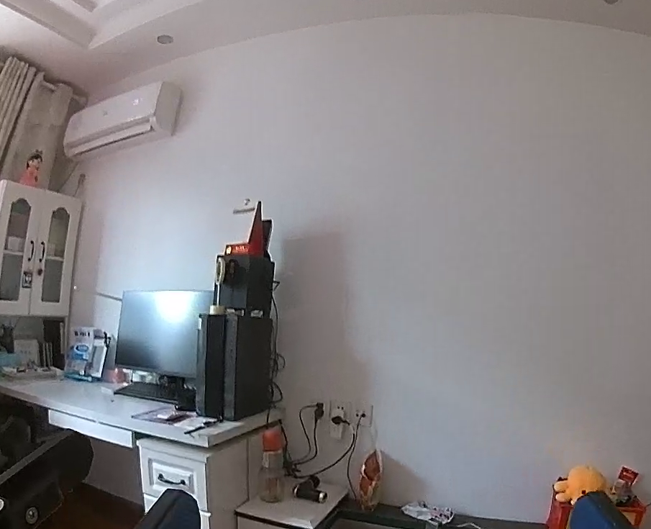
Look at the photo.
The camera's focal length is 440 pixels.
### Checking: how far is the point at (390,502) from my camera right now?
about 1508 millimetres

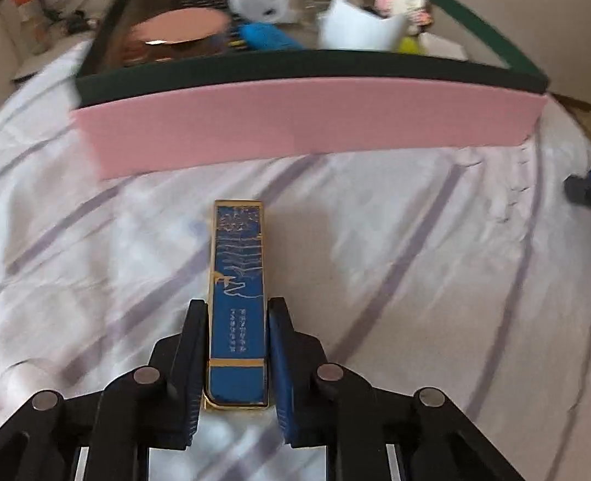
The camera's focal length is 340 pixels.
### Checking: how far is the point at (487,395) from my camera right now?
about 111 millimetres

